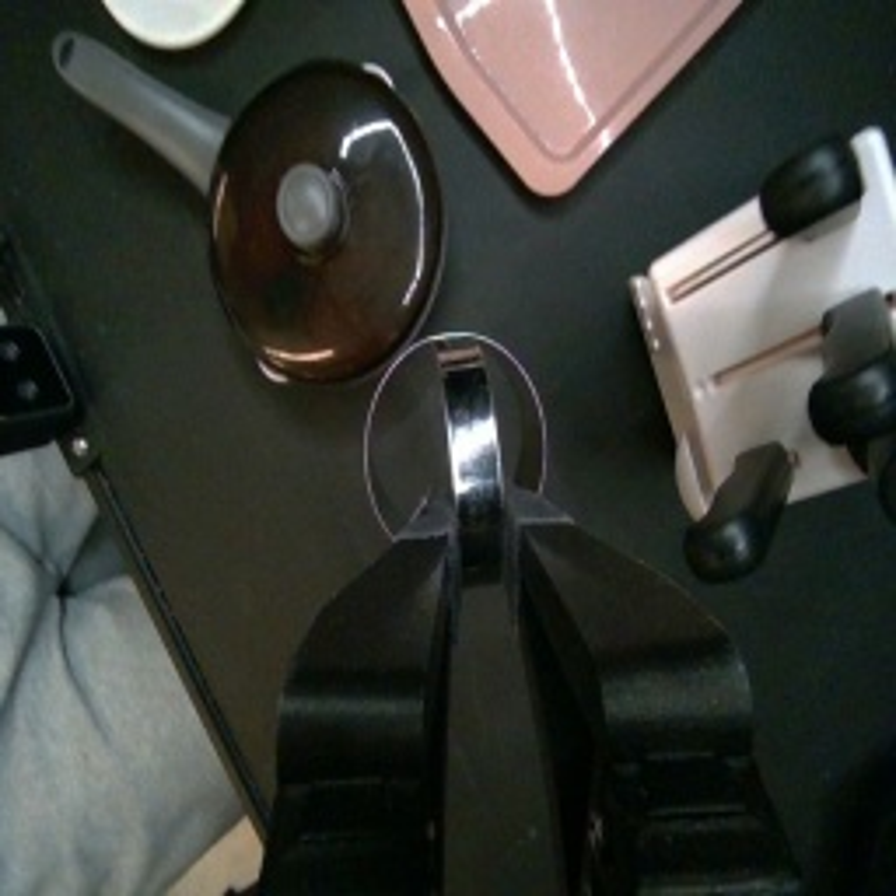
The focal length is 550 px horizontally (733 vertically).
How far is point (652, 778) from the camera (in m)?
0.070
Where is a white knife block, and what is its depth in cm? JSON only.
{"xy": [771, 334], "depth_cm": 16.3}
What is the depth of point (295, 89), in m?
0.248
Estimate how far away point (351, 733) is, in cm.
7.1
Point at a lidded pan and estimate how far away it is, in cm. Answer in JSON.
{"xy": [323, 211], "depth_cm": 23.3}
